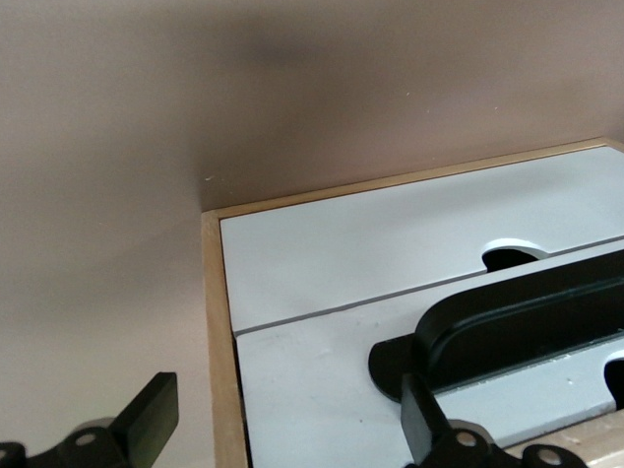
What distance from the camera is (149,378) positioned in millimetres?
349

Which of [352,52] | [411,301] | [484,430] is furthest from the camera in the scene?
[352,52]

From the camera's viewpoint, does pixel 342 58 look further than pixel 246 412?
Yes

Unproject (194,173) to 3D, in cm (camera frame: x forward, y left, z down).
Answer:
(25.0, 7.7, -3.9)

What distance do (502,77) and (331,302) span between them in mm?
202

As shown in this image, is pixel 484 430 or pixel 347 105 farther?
pixel 347 105

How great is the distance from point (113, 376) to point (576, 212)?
39.2 cm

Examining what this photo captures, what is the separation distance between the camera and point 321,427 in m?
0.16

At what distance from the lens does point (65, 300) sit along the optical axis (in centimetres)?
27.7

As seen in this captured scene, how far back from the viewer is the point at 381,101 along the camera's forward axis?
0.26 m

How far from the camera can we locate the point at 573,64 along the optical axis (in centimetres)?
27.7

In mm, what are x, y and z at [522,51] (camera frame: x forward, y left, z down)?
(260, -144, -125)

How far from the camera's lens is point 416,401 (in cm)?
12.6

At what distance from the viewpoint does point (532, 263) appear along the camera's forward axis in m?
0.22

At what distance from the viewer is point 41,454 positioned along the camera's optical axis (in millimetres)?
106

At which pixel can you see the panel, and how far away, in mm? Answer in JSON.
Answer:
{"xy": [321, 381], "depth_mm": 174}

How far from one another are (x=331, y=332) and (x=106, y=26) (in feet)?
0.63

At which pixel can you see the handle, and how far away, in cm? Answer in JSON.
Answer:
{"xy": [510, 321], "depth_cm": 16.5}

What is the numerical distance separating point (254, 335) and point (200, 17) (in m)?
0.17
